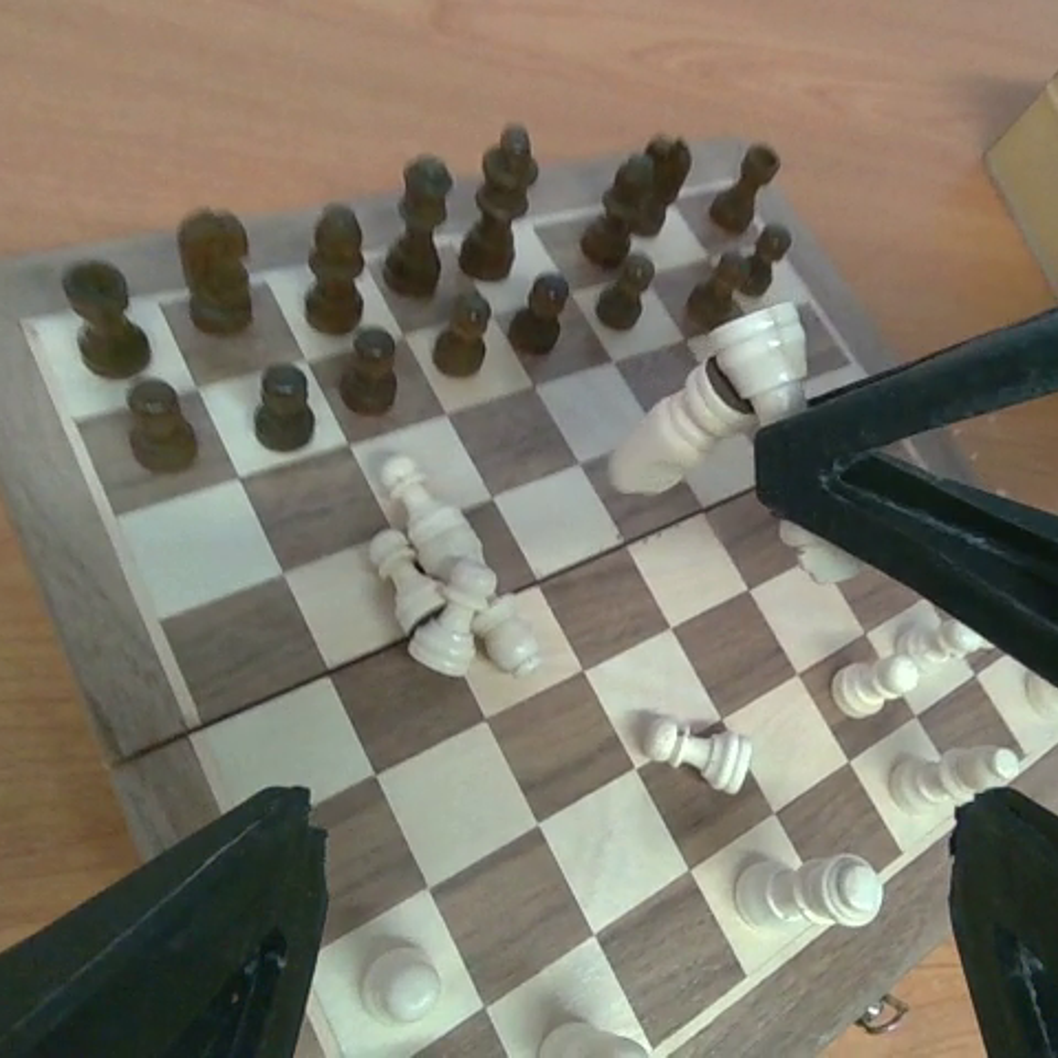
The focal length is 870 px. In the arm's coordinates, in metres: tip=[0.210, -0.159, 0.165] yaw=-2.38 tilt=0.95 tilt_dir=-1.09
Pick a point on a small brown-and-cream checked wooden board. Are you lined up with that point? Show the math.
Small brown-and-cream checked wooden board: at (558, 869)
Where the gripper would land if lowered straight down: (442, 906)
Error right in the image ≈ 0.029 m
Error up in the image ≈ 0.010 m
Image right, in the arm's axes = (cos(yaw), sin(yaw)) = (cos(-2.38), sin(-2.38)) = (-0.724, -0.690)
Image up, in the arm's axes = (-sin(yaw), cos(yaw)) = (0.690, -0.724)
Move = error right × image right + error up × image up = 0.029 × (-0.724, -0.690) + 0.010 × (0.690, -0.724) = (-0.014, -0.027) m
Goal = tip + move = (0.210, -0.159) + (-0.014, -0.027) = (0.196, -0.186) m
Distance to move = √((-0.014)² + (-0.027)²) = 0.030 m
Lined up (within 0.02 m)? 0.030 ≥ 0.02, so no
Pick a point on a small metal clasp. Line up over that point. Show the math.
Small metal clasp: at (882, 1019)
Where the gripper would land if lowered straight down: (442, 906)
Error right in the image ≈ 0.135 m
Error up in the image ≈ -0.026 m
Image right, in the arm's axes = (cos(yaw), sin(yaw)) = (cos(-2.38), sin(-2.38)) = (-0.724, -0.690)
Image up, in the arm's axes = (-sin(yaw), cos(yaw)) = (0.690, -0.724)
Move = error right × image right + error up × image up = 0.135 × (-0.724, -0.690) + (-0.026) × (0.690, -0.724) = (-0.116, -0.074) m
Goal = tip + move = (0.210, -0.159) + (-0.116, -0.074) = (0.094, -0.233) m
Distance to move = √((-0.116)² + (-0.074)²) = 0.138 m
Lined up to begin with (within 0.02 m)? 0.138 ≥ 0.02, so no
